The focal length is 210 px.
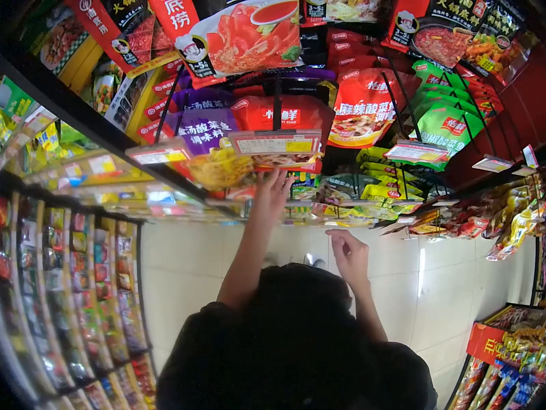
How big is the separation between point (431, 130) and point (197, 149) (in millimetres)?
499

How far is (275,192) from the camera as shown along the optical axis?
1.753 feet

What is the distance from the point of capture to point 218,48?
17.7 cm

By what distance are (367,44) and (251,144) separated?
0.351m

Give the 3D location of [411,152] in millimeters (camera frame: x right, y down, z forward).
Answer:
(176, -66, 219)

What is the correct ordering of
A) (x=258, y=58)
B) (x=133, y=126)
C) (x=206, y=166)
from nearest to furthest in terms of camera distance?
(x=258, y=58)
(x=133, y=126)
(x=206, y=166)

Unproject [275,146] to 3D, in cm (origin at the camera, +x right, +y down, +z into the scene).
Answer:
(0.3, -6.8, 23.7)

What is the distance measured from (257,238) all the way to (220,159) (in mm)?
187

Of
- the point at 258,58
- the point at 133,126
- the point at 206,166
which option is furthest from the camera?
the point at 206,166

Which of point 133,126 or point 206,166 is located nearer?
point 133,126

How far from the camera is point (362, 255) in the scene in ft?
1.291

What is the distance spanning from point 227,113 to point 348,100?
240mm

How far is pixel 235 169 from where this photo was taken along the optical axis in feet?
1.518

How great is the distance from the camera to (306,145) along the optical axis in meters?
0.235

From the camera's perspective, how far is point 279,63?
0.213 meters

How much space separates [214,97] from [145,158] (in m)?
0.168

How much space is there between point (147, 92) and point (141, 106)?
3.8 cm

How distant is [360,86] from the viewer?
321 mm

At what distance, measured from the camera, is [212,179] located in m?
0.473

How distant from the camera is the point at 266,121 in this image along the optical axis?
337 millimetres

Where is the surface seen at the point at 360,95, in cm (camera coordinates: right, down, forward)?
(17.0, -21.3, 34.3)
